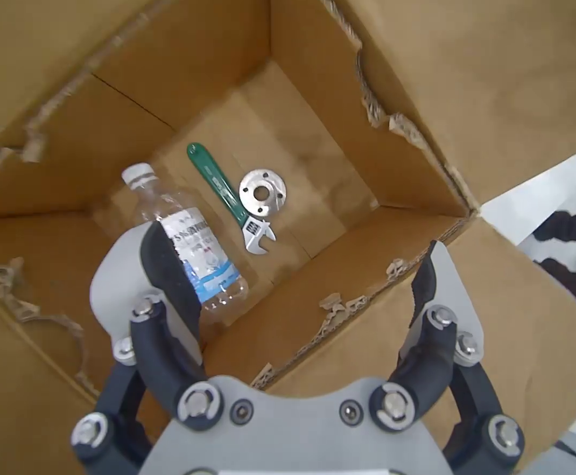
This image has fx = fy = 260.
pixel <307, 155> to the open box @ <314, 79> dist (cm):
9.3
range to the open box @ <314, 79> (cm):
23.9
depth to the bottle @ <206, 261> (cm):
27.8
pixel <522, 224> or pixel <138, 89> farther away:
pixel <522, 224>
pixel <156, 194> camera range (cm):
28.3
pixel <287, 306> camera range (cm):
27.2
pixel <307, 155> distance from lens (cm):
31.7
